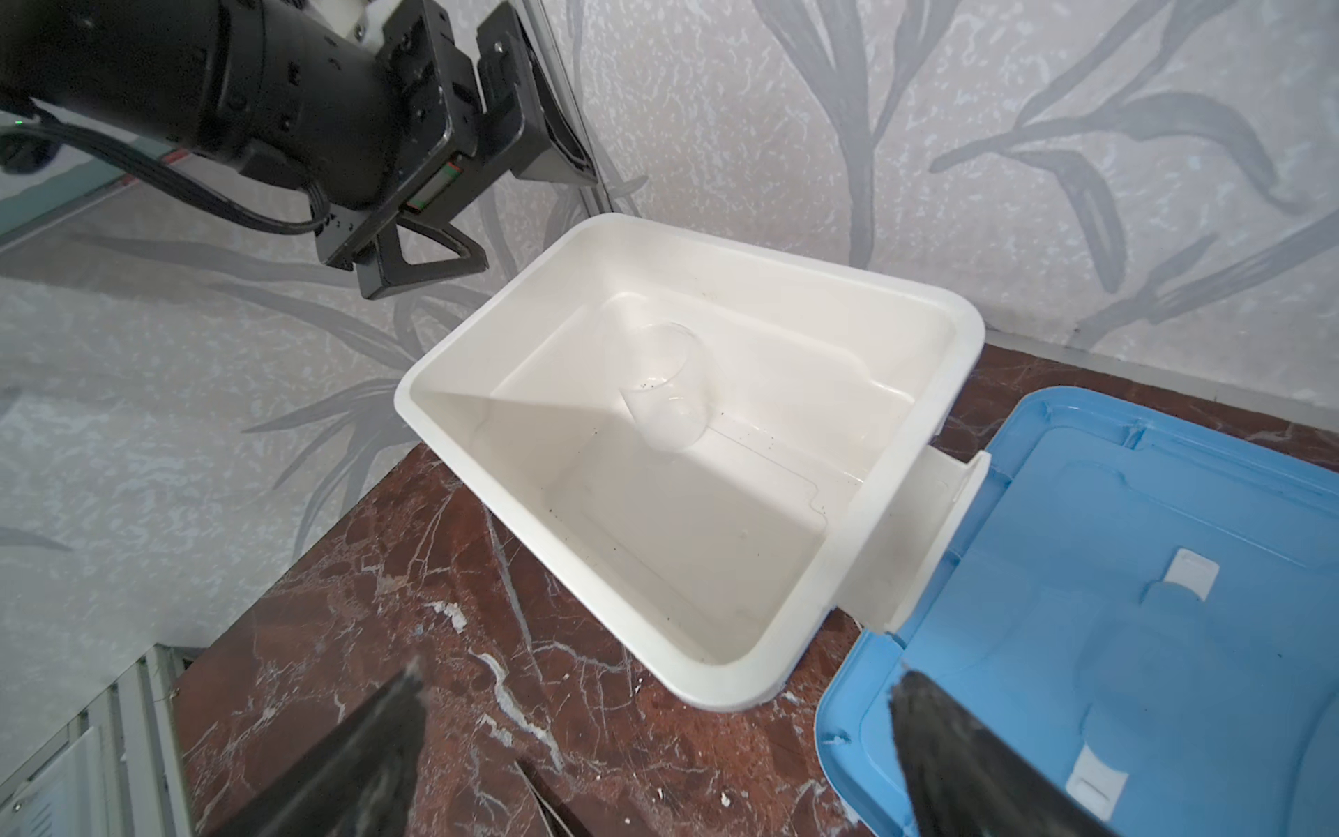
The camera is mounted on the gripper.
Q: Please determine how far apart the blue lid at [1062, 629] and the white bin at [708, 545] are. Give it in cm.
A: 23.2 centimetres.
Q: Is the width of the white bin above 40 centimetres?
A: No.
Q: Where along the depth axis is the white bin, counting from the camera? Give it in cm.
A: 39.2 centimetres.
